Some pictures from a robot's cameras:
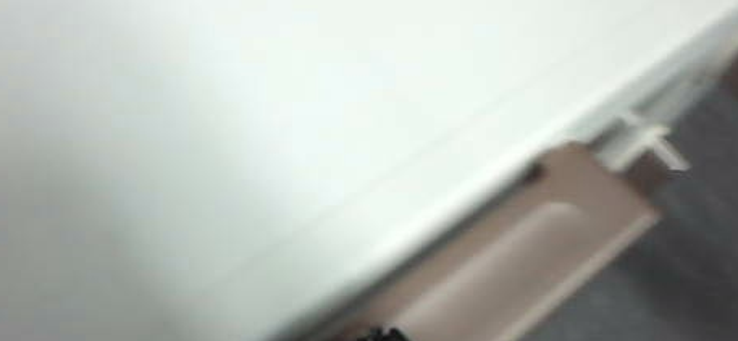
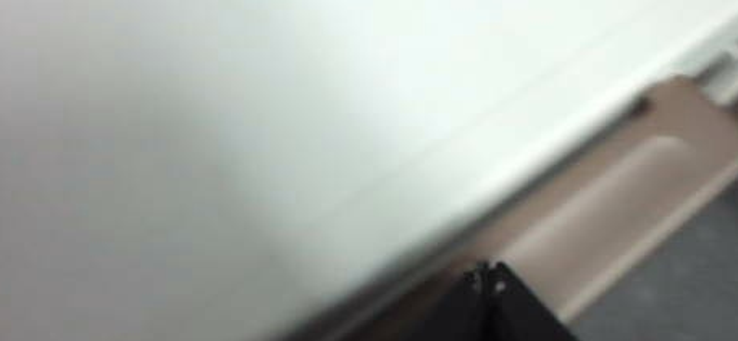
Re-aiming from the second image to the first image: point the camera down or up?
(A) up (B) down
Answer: (A)
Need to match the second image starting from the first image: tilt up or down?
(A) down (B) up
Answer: (A)
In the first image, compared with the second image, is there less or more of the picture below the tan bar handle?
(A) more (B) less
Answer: (B)
